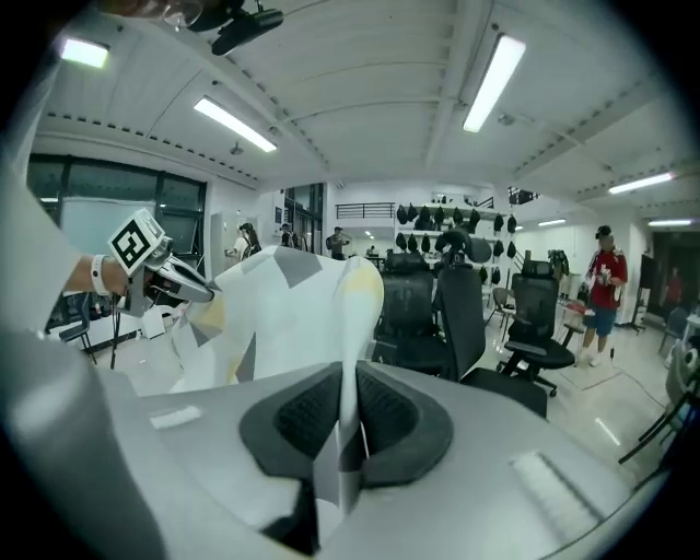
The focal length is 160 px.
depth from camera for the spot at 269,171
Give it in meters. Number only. 2.99
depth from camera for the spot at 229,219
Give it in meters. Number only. 2.48
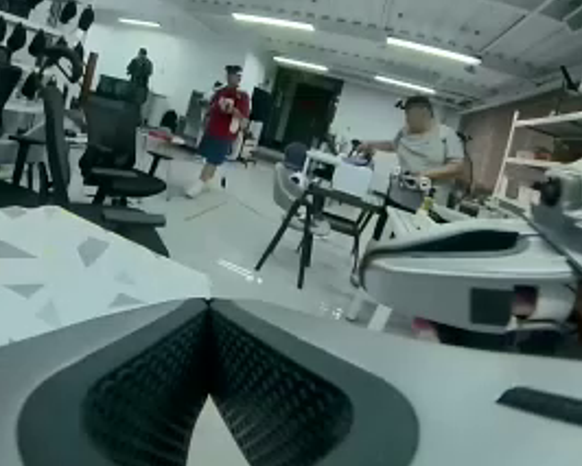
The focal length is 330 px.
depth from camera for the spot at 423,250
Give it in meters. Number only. 0.19
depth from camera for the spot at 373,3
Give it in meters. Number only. 3.51
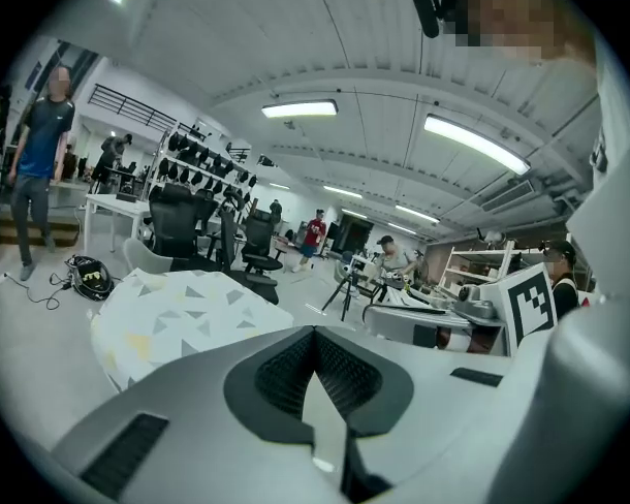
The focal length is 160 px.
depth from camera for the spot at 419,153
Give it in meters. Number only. 1.98
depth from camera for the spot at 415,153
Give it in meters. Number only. 2.03
